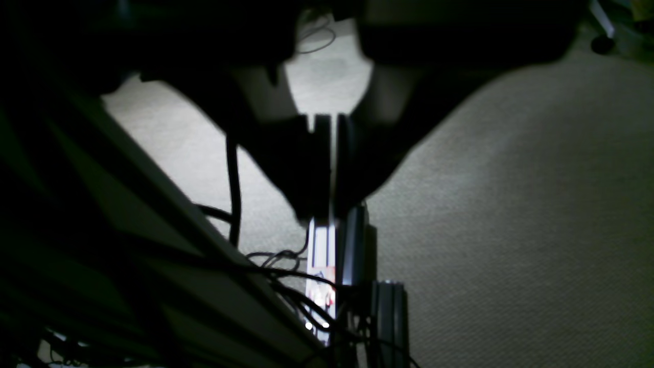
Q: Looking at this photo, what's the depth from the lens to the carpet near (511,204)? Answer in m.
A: 0.631 metres
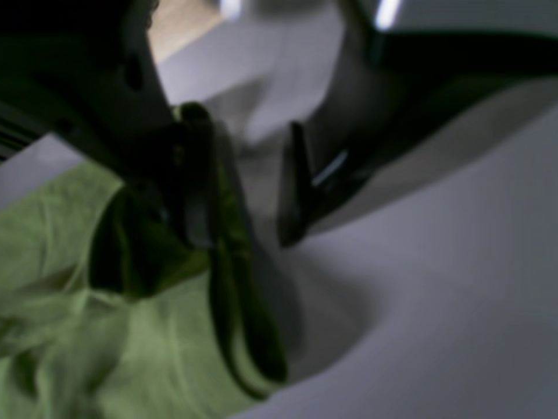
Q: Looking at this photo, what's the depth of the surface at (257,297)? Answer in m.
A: 0.116 metres
